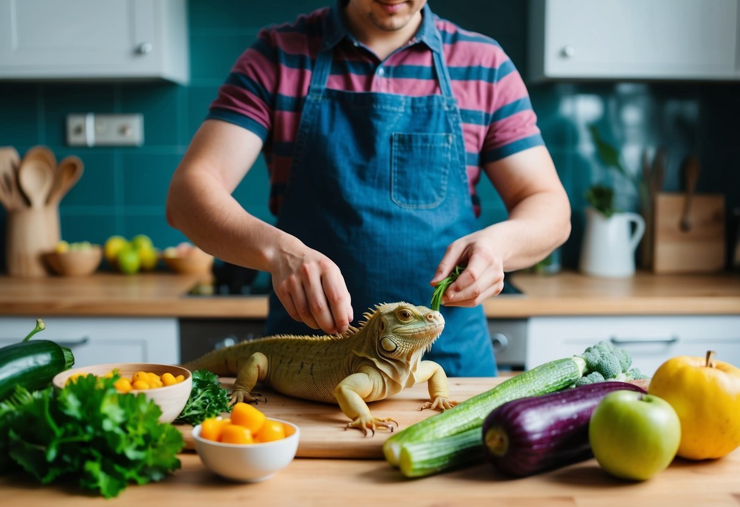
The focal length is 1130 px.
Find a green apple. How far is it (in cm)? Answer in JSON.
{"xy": [634, 434], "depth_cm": 102.2}
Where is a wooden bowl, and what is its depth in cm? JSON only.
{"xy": [157, 395], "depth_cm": 109.0}
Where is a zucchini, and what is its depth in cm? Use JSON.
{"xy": [487, 403], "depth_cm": 114.6}
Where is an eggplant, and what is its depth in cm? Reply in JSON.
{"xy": [545, 429], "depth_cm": 106.0}
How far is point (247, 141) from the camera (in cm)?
149.5
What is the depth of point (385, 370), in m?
1.223
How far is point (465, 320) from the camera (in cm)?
152.3
